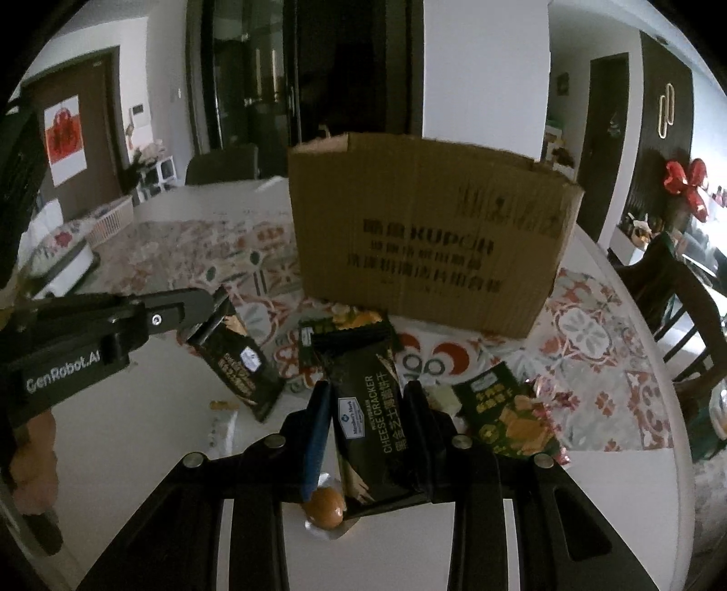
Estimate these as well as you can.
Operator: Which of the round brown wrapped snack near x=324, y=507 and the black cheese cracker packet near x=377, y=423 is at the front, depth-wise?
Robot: The black cheese cracker packet.
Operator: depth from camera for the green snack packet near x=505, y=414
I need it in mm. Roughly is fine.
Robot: Approx. 166 mm.
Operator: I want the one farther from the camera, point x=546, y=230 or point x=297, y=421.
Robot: Point x=546, y=230.
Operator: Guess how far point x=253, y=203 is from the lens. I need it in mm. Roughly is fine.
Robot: Approx. 550 mm.
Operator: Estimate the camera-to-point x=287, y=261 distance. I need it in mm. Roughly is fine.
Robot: Approx. 350 mm.
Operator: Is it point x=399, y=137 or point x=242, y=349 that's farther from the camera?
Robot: Point x=399, y=137.
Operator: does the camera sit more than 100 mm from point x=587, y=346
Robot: Yes.
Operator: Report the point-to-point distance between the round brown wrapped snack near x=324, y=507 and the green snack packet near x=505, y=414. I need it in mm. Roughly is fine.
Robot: Approx. 130 mm.
